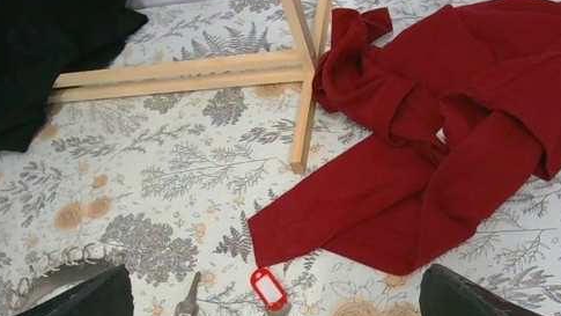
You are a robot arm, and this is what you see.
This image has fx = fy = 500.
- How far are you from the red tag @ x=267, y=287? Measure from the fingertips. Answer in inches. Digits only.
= 13.0
